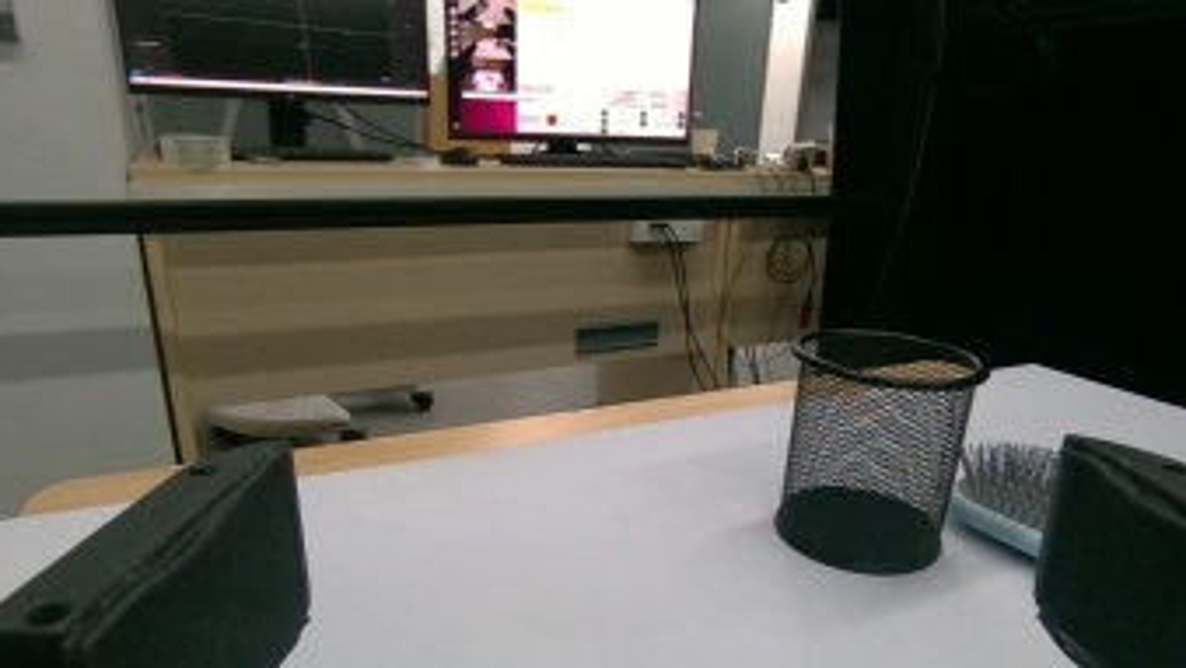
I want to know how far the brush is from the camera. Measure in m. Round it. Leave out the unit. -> 0.41
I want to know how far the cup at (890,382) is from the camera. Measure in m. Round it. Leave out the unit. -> 0.32
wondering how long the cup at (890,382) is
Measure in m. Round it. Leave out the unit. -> 0.12
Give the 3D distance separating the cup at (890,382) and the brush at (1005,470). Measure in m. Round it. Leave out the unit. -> 0.14
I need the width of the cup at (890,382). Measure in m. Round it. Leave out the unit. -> 0.08
